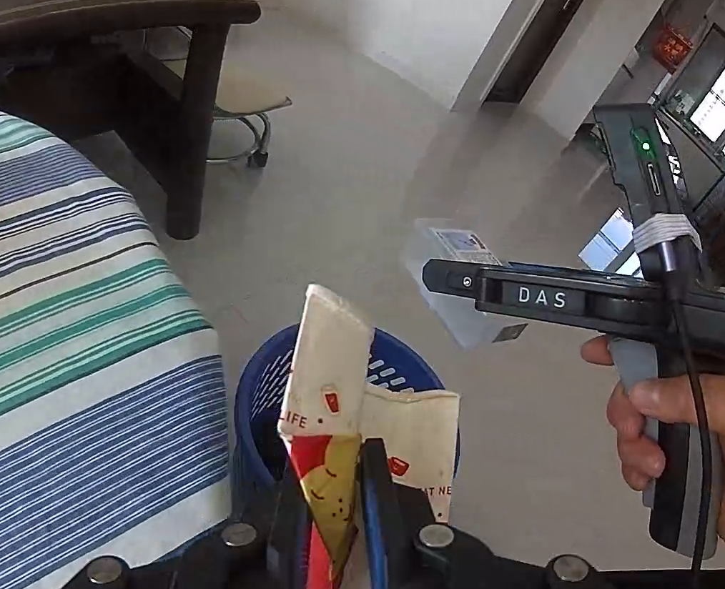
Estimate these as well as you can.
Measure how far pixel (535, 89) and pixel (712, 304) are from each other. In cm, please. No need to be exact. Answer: My estimate is 331 cm.
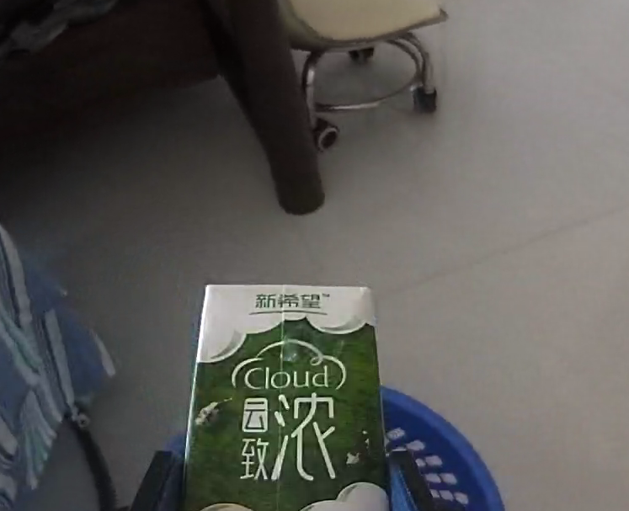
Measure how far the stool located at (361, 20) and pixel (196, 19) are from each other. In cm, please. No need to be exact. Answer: My estimate is 28 cm.
